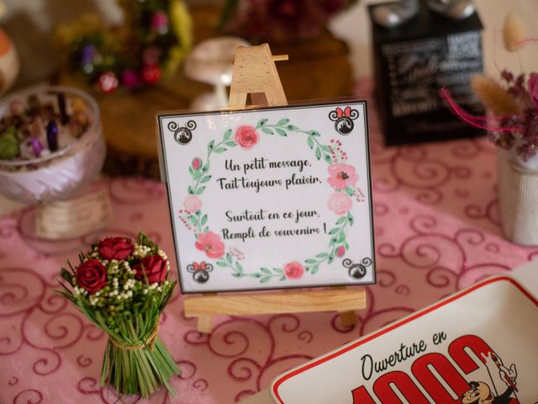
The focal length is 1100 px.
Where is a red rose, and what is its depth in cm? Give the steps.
Position in the image: (115, 247)
Opposite edges: (99, 248), (134, 247)
Span in the image = sqrt((134 - 99)**2 + (248 - 247)**2) = 35 px
Real span ~ 1.9 cm
Distance from the camera = focal length * real span / span in the image = 1100 * 1.9 / 35 = 59.7 cm
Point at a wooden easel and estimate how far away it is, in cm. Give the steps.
Position in the image: (284, 301)
Opposite edges: (251, 46), (276, 311)
Span in the image = sqrt((276 - 251)**2 + (311 - 46)**2) = 266 px
Real span ~ 15.8 cm
Distance from the camera = focal length * real span / span in the image = 1100 * 15.8 / 266 = 65.3 cm
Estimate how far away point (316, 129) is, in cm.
61.1
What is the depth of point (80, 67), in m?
0.82
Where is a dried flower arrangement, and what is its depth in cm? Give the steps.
Position in the image: (507, 101)
Opposite edges: (507, 15), (519, 160)
Span in the image = sqrt((519 - 507)**2 + (160 - 15)**2) = 145 px
Real span ~ 8.9 cm
Distance from the camera = focal length * real span / span in the image = 1100 * 8.9 / 145 = 67.5 cm
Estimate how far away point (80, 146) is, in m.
0.71
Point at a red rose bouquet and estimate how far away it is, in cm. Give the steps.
Position in the image: (126, 310)
Opposite edges: (109, 237), (146, 396)
Span in the image = sqrt((146 - 109)**2 + (396 - 237)**2) = 163 px
Real span ~ 8.8 cm
Distance from the camera = focal length * real span / span in the image = 1100 * 8.8 / 163 = 59.4 cm
